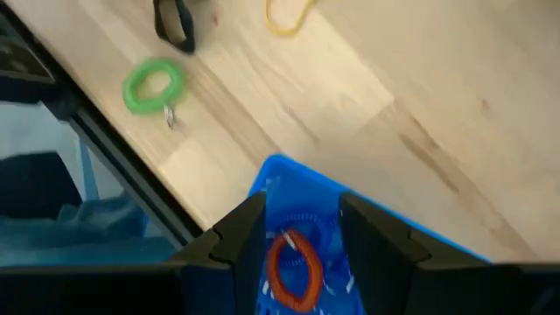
Please tell me whether pixel column 87, row 236 or pixel column 425, row 182 is farther from the camera. Tell me briefly. Pixel column 87, row 236.
How far apart are the blue tray @ column 330, row 234 and pixel column 298, row 27 in real space, point to point? Measure in centimetres. Tell me briefly. Looks like 16.6 cm.
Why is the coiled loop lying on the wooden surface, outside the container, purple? It isn't purple; the coiled loop on the wood is green.
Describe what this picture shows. A gripper's dark fingers reach over a blue tray holding a reddish-orange ring-shaped object, on a light wooden surface where a green coiled loop, a black strap-like loop and part of a yellow loop also lie.
distance camera pixel column 236, row 256
Measure in centimetres. Answer in a sentence. Pixel column 236, row 256 sits about 6.0 cm away.
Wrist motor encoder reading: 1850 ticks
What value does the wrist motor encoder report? The wrist motor encoder reports 1850 ticks.
